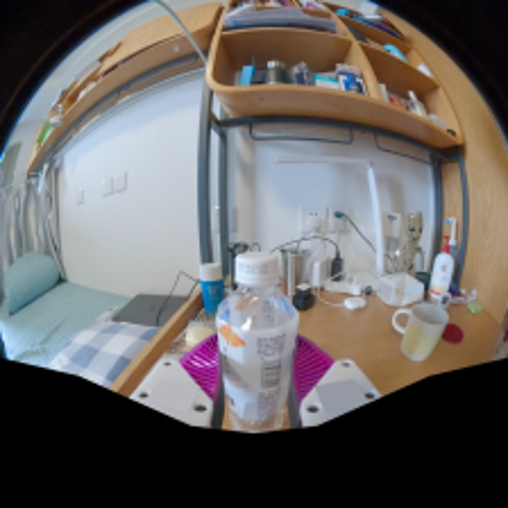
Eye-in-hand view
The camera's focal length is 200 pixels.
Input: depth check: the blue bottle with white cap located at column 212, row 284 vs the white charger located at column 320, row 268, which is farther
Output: My answer is the white charger.
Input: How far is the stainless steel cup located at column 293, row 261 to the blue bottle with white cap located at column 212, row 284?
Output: 0.223 m
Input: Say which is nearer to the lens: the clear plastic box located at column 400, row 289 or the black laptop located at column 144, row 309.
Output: The clear plastic box, it seems.
